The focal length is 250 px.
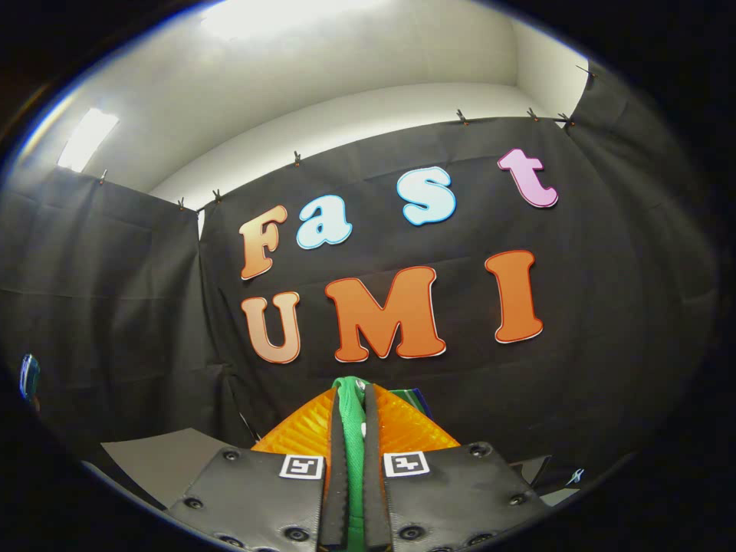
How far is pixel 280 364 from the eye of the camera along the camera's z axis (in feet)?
2.96

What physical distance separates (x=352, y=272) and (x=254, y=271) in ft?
1.53

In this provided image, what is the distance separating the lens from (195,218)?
1.12 m

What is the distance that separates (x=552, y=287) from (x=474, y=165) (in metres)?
0.57

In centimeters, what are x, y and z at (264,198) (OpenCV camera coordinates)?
(-49.8, -43.6, 107.9)

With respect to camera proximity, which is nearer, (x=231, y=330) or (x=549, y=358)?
(x=549, y=358)

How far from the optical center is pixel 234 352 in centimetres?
99.5

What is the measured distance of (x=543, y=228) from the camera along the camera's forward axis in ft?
2.20

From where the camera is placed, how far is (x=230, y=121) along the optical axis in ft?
4.89

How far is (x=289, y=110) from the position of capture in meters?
1.59

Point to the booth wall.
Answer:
(110, 307)

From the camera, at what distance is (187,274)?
98.7cm

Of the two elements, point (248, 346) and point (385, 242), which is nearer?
point (385, 242)

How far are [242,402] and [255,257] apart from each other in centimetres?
82.0

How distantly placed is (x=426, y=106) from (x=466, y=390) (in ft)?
6.39

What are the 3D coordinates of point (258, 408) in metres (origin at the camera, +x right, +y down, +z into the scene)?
(-0.507, 0.717, 0.918)

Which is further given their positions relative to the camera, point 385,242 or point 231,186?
point 231,186

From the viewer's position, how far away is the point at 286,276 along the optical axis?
0.95 meters
